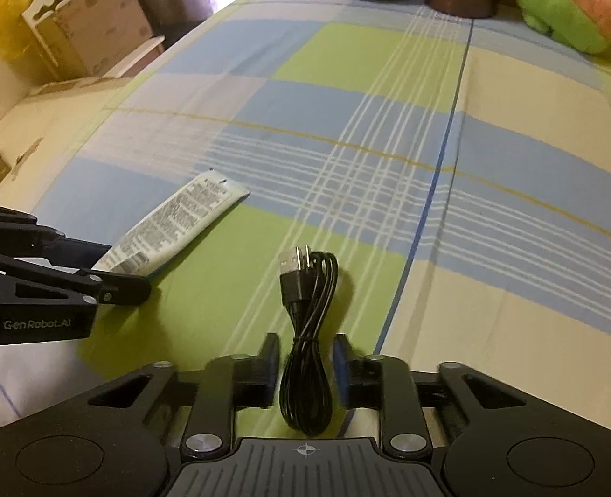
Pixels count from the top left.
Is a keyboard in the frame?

No

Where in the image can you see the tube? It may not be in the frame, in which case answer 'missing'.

(180,224)

